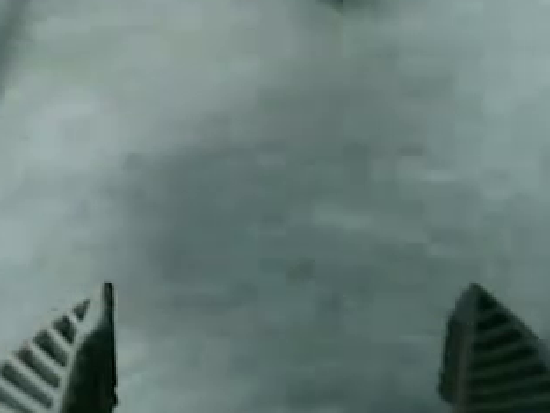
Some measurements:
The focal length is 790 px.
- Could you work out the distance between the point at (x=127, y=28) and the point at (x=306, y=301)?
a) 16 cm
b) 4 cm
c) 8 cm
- c
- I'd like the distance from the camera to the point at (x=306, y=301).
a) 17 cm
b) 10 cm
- a
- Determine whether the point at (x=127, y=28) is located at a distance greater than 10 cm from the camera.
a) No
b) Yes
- b
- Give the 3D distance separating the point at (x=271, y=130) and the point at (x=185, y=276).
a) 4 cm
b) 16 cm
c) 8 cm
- a
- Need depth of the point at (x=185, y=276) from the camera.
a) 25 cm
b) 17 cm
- b
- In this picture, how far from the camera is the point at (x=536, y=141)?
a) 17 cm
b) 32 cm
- a
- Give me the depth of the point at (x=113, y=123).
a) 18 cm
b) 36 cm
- a
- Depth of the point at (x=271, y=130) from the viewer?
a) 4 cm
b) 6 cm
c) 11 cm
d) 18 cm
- d
